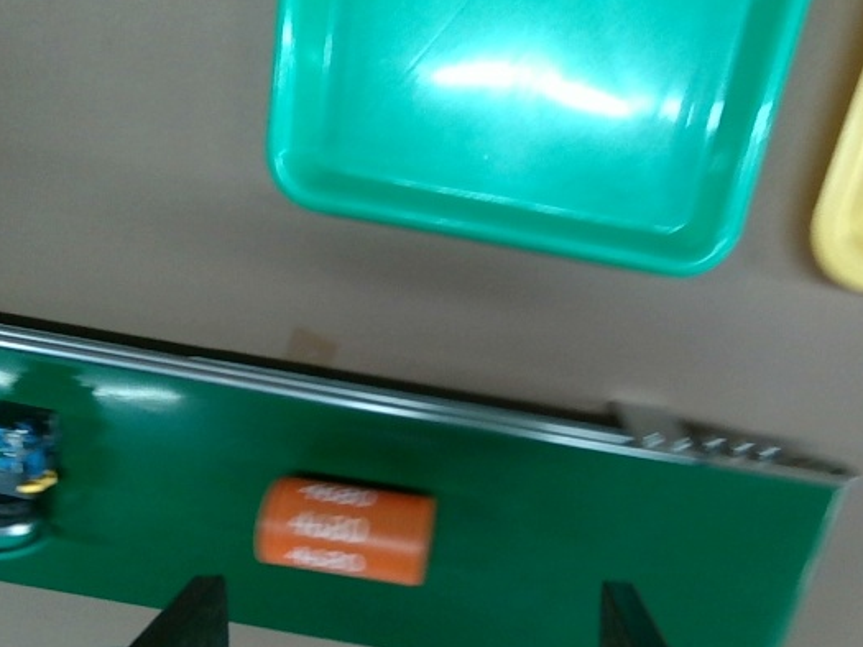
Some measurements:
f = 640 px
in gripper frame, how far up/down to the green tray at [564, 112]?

The gripper should go 17.3 centimetres up.

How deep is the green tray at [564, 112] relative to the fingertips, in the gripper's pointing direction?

19.5 centimetres forward.

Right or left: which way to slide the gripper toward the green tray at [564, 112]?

Looks like right.

